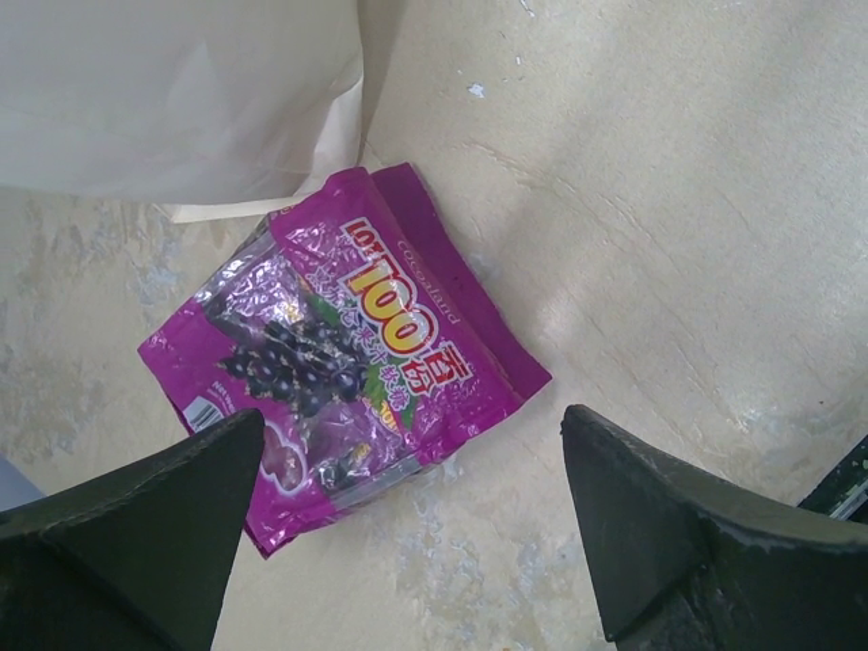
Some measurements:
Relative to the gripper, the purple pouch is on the left.
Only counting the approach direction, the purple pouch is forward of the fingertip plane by 0.08 m.
